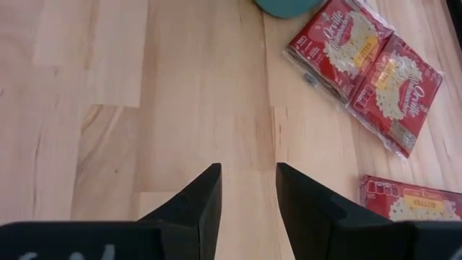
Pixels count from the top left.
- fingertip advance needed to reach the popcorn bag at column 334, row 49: 0.219 m
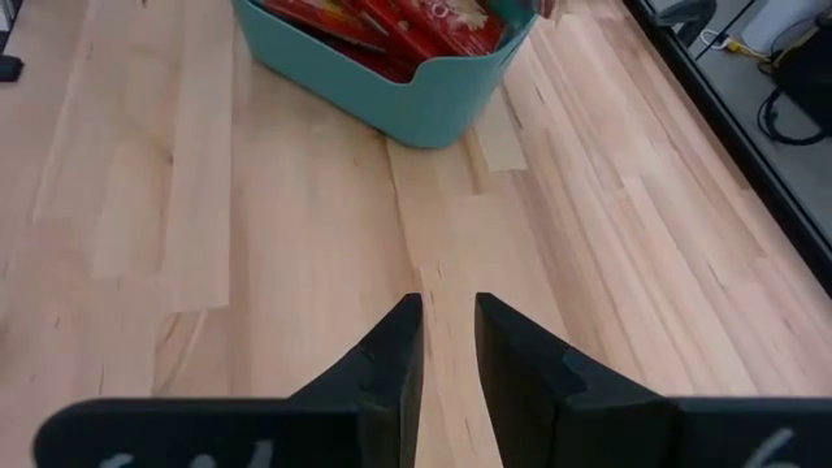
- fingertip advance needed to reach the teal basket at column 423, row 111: 0.264 m
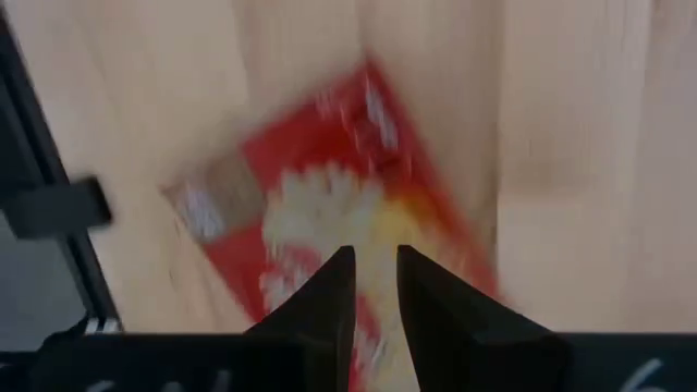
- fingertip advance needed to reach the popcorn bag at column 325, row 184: 0.041 m
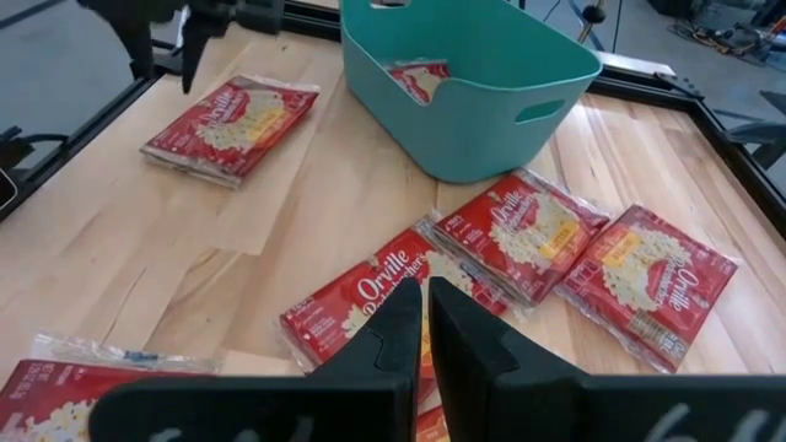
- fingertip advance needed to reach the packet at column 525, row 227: 0.239 m
